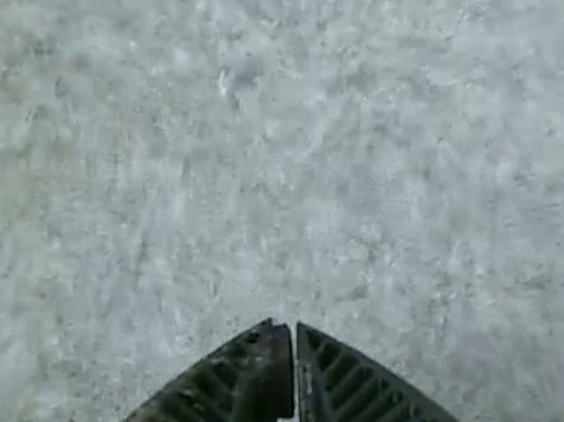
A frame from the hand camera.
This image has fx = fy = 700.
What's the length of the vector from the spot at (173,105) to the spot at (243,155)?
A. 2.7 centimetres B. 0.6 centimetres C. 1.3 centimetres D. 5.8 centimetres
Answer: A
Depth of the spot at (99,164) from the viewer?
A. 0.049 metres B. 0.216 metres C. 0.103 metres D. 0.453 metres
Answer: B
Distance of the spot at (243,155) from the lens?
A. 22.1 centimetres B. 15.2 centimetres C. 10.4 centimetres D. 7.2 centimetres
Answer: A
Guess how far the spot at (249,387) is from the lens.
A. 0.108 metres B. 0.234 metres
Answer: A
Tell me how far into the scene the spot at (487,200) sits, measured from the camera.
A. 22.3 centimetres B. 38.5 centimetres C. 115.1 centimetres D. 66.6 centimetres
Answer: A
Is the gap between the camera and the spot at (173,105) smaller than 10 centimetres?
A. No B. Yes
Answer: A
